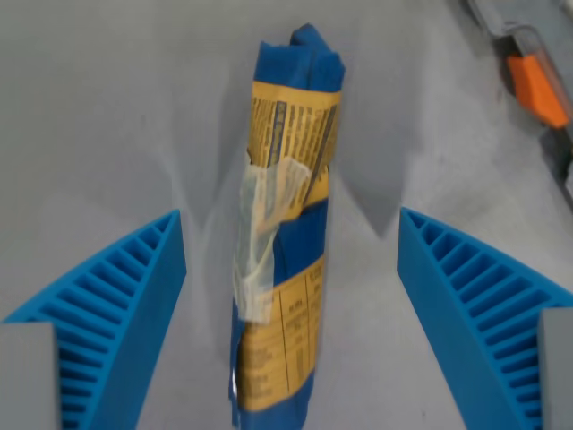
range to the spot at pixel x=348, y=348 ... 23.4 cm
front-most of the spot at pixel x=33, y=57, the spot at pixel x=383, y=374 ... the spot at pixel x=33, y=57
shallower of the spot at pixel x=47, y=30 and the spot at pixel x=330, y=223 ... the spot at pixel x=47, y=30
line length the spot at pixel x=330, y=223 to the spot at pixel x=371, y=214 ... 1.6 cm
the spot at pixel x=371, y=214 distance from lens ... 21.2 cm
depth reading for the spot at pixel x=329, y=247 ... 21.7 cm
